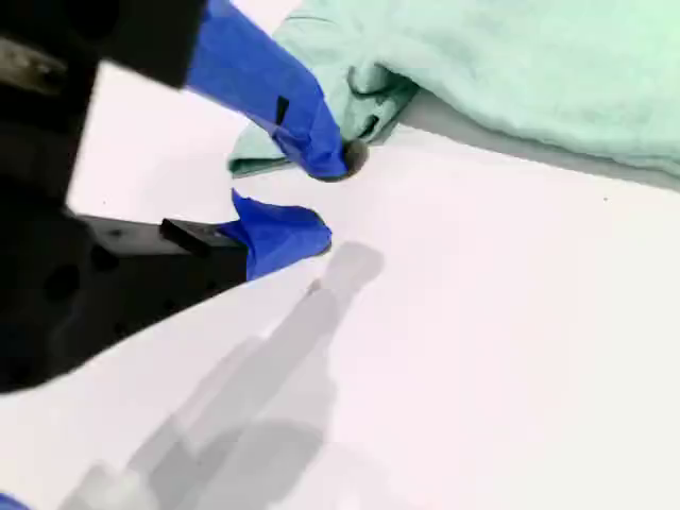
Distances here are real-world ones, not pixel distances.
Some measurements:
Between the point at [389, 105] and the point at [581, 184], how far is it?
87 mm

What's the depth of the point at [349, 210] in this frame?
180 mm

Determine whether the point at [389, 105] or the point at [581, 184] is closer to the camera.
the point at [581, 184]

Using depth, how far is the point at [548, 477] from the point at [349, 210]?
115 mm

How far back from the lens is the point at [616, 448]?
101 mm

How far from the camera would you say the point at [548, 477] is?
102 mm

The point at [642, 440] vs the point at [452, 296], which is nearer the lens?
the point at [642, 440]

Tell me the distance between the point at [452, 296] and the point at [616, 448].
56 mm

